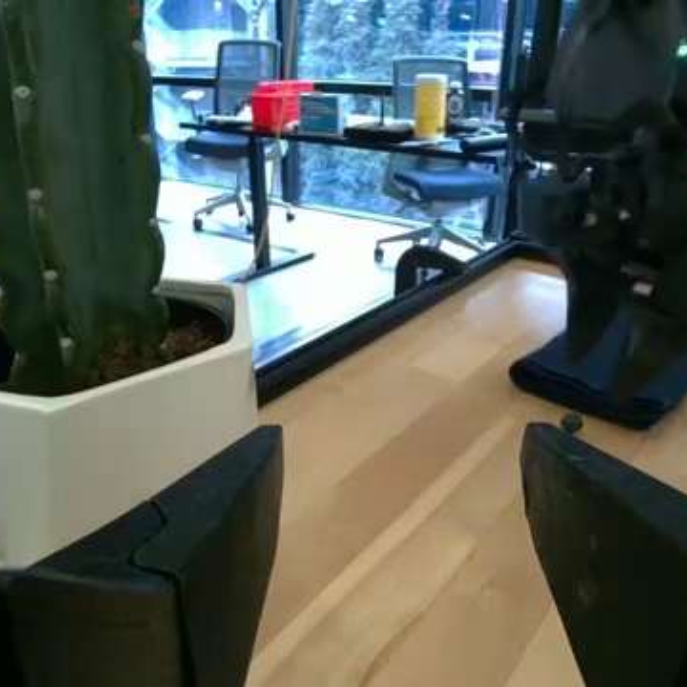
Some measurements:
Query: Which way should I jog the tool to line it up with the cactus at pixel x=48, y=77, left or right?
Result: left
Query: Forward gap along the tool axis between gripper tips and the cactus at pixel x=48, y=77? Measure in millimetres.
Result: 118 millimetres
